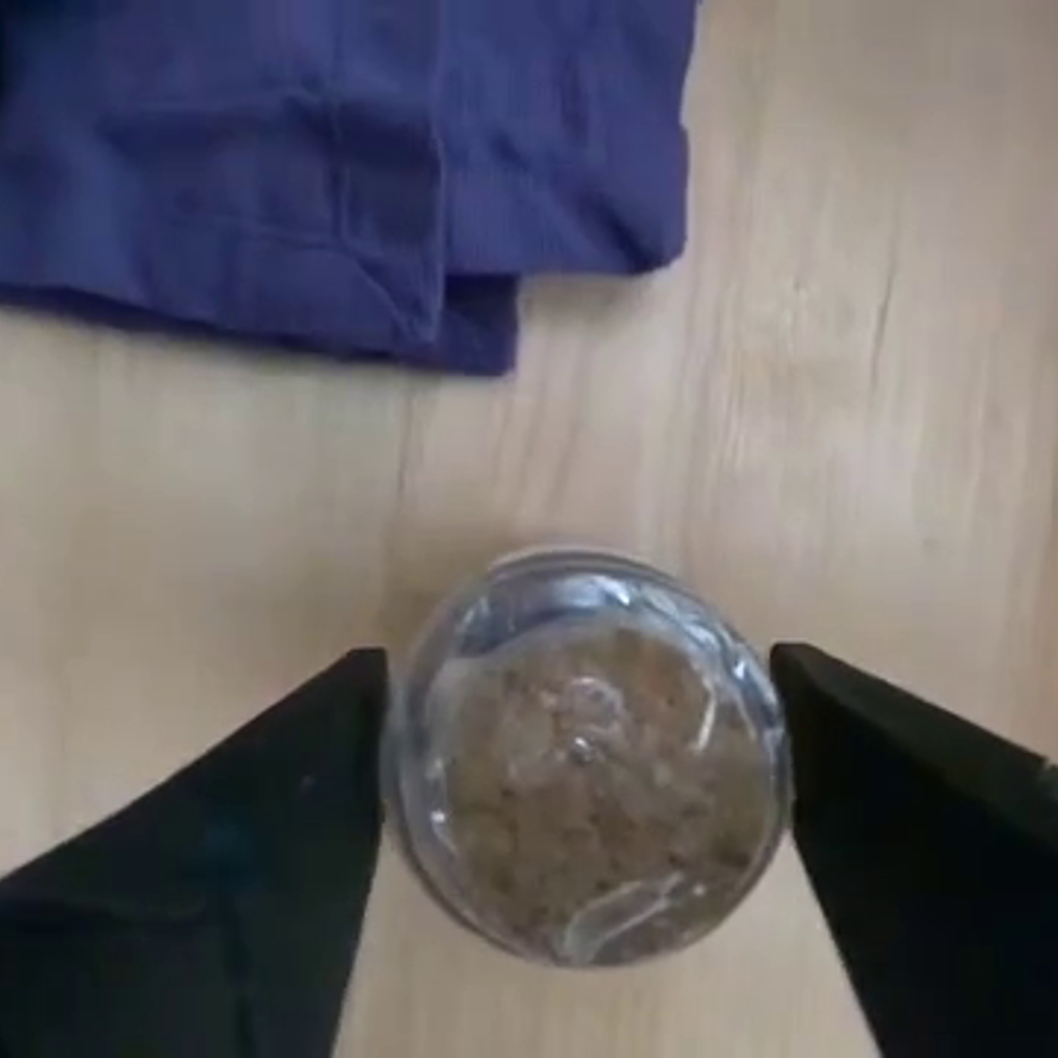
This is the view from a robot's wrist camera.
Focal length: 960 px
Which side of the upright jar is the cloth located at (195, 148) on in the image, left or right?
Answer: left
Does the upright jar have a width smaller than 1.9 cm? Reply YES or NO.
Answer: NO
To reach the cloth located at (195, 148) in this image, which way should the upright jar go vertically?
Answer: up
